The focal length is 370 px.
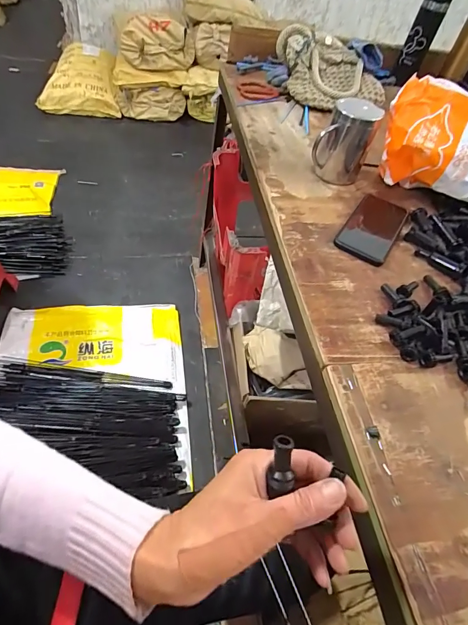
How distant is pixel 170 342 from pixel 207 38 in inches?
61.41

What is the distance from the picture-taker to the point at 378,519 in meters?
0.332

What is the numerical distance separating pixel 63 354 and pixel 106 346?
0.433 ft

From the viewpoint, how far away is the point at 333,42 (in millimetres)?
840

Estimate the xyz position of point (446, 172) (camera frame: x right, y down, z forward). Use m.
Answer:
(0.322, -0.214, 0.563)

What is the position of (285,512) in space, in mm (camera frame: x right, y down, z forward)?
(32, 124, 246)

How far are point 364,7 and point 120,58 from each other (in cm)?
138.7

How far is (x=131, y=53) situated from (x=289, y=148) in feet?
5.245

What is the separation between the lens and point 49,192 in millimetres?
1524

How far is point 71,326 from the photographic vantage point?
117.9 centimetres

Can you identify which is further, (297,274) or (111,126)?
(111,126)

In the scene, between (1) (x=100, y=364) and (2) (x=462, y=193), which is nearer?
(2) (x=462, y=193)

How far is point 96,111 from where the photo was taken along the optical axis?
6.318 feet

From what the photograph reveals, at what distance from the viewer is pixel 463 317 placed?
46.5 cm

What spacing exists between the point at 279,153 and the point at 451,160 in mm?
281

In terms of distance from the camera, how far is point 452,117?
56.3 centimetres

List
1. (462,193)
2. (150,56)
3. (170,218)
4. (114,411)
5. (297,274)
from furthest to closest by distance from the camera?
1. (150,56)
2. (170,218)
3. (114,411)
4. (462,193)
5. (297,274)

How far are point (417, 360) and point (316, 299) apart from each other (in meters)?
0.129

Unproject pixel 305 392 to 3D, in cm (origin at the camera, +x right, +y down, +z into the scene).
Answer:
(17.8, 19.7, 96.1)

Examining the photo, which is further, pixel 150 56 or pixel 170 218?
pixel 150 56

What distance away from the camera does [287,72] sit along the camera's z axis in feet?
2.722

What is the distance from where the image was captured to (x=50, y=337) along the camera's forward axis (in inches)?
45.18

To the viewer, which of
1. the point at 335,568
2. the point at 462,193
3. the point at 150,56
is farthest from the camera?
the point at 150,56
